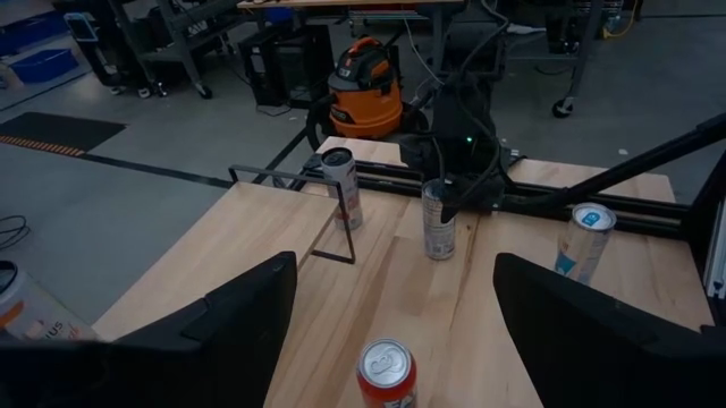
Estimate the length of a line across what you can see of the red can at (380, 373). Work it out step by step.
Actual size ≈ 6.0 cm
Edge pixels: (357, 373), (415, 373)
Size in the image = 415 - 357 = 58 px
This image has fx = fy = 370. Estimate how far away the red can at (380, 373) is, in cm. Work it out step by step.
Distance = focal length · actual size / size in the image = 370 · 6.0 / 58 = 38.3 cm
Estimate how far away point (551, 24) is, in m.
2.76
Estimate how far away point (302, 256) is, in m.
0.48
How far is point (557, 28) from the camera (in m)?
2.70
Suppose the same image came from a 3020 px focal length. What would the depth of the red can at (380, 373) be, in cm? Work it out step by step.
Distance = focal length · actual size / size in the image = 3020 · 6.0 / 58 = 312.4 cm
